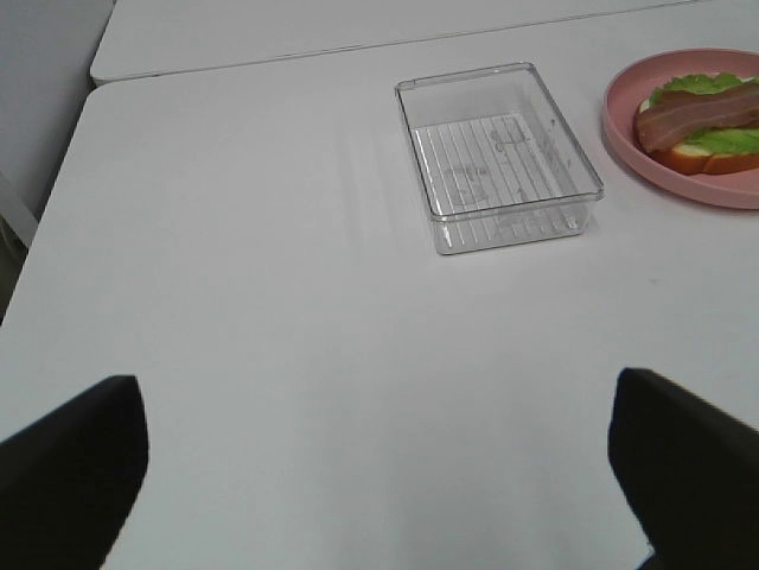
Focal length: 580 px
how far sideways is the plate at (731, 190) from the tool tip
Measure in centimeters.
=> right by 28.2 cm
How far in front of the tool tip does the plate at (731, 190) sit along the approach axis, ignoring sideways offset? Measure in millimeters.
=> 346 mm
